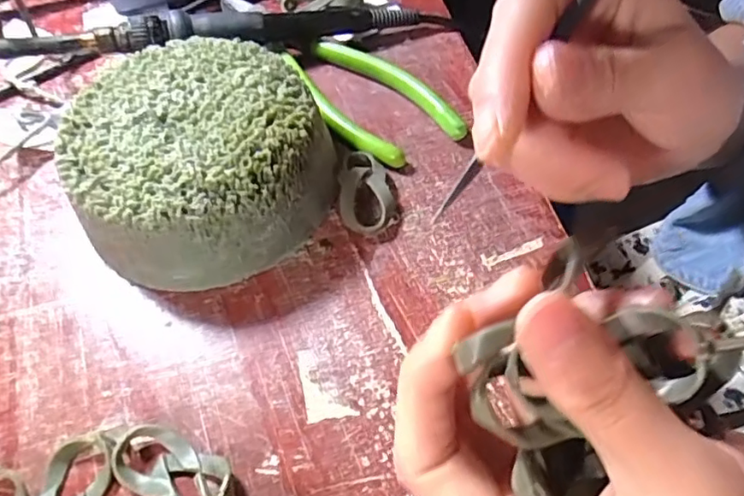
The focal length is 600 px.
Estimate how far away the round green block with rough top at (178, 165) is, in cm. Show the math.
Opposite edges: (55, 163), (336, 163)
True size ≈ 12.0 cm
Size in the image = 336 − 55 = 281 px
Depth = focal length × true size ÷ size in the image = 600 × 12.0 ÷ 281 = 25.6 cm
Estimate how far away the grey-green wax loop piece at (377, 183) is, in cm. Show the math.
Opposite edges: (366, 152), (366, 236)
True size ≈ 3.8 cm
Size in the image = 236 − 152 = 84 px
Depth = focal length × true size ÷ size in the image = 600 × 3.8 ÷ 84 = 27.1 cm
